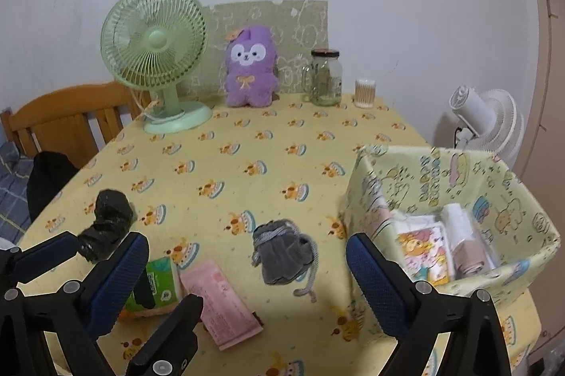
In the real world, how wide is the purple plush?
Answer:
I'd estimate 12.8 cm.
Where along the depth axis is the grey drawstring pouch, counting from the camera?
Answer:
About 20.5 cm.
